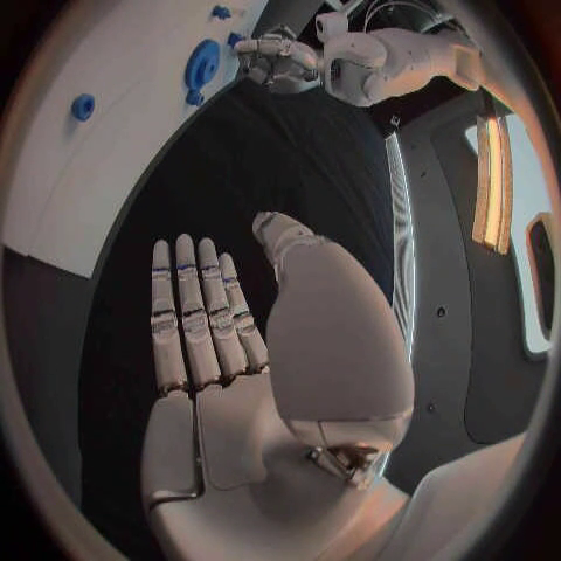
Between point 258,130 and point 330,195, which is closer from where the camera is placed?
point 258,130

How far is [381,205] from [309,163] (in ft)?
3.17

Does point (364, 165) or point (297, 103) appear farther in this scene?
point (364, 165)

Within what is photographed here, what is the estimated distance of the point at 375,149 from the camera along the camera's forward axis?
144.2 cm

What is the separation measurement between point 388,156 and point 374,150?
0.43 metres

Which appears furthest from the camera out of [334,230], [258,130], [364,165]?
[364,165]

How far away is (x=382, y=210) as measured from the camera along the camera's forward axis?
4.244 feet

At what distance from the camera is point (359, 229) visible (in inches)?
41.04

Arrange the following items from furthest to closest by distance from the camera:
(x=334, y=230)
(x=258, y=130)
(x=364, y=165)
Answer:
(x=364, y=165)
(x=334, y=230)
(x=258, y=130)

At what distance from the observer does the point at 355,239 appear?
1011 millimetres

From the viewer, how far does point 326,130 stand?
97.9cm

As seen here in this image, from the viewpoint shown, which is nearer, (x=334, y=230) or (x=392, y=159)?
(x=334, y=230)

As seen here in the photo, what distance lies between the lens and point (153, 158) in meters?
0.16

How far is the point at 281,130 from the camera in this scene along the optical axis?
0.74m

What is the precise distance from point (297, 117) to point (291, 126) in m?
0.13

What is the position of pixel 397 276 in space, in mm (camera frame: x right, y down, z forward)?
(1174, -27, 1259)

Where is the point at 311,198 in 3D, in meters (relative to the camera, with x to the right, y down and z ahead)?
(0.194, -0.367, 0.824)

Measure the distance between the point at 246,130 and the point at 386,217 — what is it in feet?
4.73

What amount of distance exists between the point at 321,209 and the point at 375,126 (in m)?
2.06

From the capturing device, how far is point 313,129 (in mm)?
899

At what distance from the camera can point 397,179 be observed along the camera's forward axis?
56.76 inches

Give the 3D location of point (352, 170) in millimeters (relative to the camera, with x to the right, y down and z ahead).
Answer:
(623, -726, 1090)

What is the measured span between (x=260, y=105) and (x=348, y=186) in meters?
0.76
